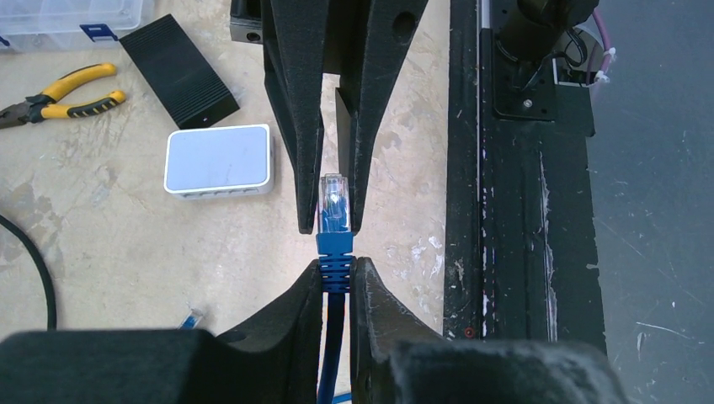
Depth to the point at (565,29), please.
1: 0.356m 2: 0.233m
1: 0.356m
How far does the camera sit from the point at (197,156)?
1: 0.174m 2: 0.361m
2: 0.361m
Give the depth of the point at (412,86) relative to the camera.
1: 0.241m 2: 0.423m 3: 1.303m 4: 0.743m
2: 0.423m
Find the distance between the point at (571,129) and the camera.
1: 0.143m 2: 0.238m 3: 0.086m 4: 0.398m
4: 0.398m
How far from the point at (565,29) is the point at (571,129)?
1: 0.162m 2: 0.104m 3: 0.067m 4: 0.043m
2: 0.104m
